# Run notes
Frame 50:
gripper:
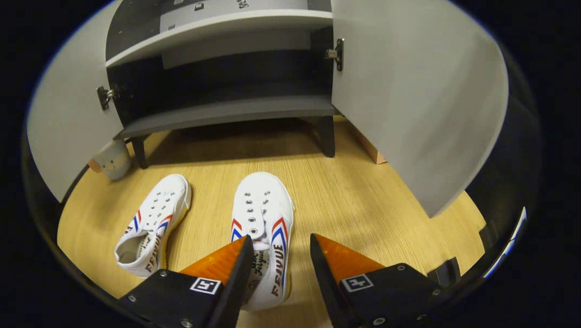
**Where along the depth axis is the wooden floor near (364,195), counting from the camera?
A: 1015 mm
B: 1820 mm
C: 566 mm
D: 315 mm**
D

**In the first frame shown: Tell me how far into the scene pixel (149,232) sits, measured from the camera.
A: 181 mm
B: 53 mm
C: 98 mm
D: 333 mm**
A

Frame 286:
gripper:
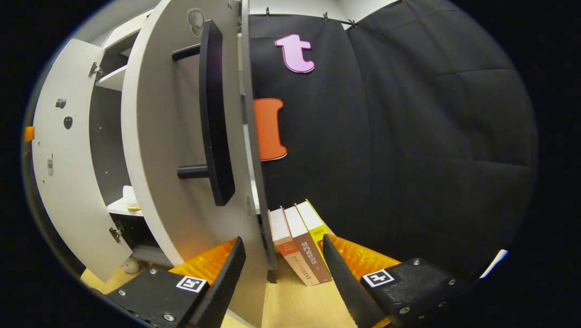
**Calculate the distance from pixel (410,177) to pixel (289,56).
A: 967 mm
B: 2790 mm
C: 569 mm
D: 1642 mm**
A

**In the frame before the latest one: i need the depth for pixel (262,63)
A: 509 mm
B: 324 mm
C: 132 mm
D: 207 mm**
A

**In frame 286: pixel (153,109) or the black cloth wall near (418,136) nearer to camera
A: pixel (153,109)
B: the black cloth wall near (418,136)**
A

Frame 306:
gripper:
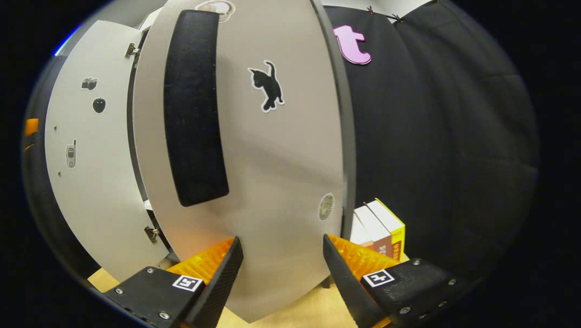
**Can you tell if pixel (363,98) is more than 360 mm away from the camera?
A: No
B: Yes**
B

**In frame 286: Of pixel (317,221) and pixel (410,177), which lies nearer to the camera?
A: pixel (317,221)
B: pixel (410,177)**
A

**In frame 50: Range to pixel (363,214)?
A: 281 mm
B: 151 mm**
A

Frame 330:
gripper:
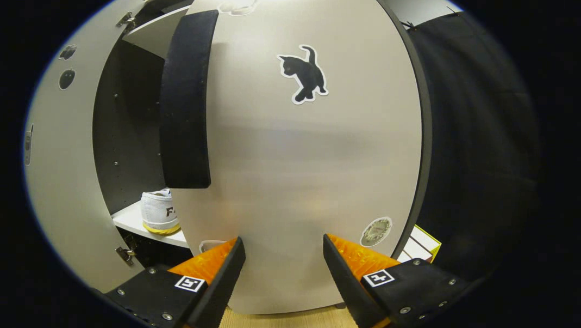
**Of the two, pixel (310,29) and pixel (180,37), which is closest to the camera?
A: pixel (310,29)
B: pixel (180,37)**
B

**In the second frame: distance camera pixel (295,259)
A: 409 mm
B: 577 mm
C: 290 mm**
A

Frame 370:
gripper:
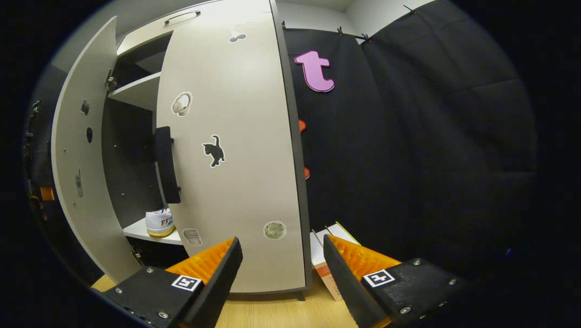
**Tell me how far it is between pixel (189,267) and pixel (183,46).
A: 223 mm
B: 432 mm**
B

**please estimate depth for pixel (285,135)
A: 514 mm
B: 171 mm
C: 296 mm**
C

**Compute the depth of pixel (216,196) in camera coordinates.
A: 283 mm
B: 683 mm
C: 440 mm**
A

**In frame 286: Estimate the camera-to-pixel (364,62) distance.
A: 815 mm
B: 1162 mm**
A

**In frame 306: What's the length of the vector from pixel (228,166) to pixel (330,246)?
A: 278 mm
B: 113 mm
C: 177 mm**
B

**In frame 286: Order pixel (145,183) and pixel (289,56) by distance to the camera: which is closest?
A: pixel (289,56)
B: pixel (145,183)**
B

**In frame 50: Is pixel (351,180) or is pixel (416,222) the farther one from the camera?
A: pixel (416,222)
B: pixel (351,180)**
B

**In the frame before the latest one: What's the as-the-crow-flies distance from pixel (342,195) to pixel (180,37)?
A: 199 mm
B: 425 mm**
A

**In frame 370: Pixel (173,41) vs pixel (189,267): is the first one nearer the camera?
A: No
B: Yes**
A

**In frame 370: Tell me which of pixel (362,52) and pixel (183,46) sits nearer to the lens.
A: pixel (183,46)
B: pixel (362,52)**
A

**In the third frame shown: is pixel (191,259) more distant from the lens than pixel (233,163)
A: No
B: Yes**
A

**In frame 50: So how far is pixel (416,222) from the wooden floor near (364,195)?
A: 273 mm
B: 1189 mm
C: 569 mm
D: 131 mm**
D

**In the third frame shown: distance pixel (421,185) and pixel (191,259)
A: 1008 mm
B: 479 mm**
A

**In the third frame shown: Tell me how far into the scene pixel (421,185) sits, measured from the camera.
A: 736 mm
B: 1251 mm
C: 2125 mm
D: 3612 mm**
A

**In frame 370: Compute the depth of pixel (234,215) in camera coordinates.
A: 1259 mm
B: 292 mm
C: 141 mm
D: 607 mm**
B

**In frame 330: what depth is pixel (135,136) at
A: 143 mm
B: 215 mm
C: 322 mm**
C

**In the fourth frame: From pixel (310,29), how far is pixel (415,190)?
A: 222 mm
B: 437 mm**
A

